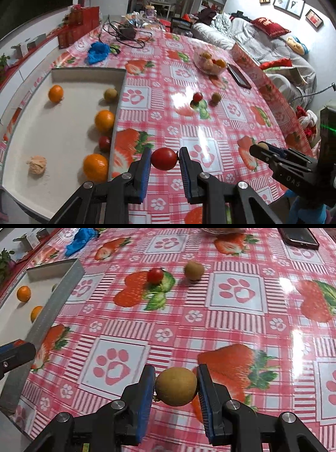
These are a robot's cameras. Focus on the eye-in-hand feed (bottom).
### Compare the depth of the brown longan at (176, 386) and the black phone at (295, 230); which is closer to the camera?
the brown longan

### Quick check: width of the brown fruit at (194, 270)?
1 inch

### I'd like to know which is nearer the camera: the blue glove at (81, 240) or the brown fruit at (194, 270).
the brown fruit

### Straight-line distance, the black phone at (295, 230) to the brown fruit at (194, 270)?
10 inches

